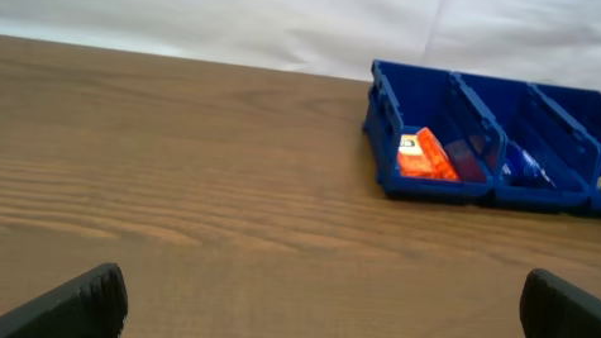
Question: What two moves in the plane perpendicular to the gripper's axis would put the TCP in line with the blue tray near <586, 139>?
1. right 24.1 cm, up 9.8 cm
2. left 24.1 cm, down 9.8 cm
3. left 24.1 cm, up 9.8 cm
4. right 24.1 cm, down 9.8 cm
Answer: 4

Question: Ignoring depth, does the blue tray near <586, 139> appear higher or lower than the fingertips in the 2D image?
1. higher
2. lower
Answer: 1

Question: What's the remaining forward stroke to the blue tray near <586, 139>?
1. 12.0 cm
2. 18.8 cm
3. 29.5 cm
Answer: 3

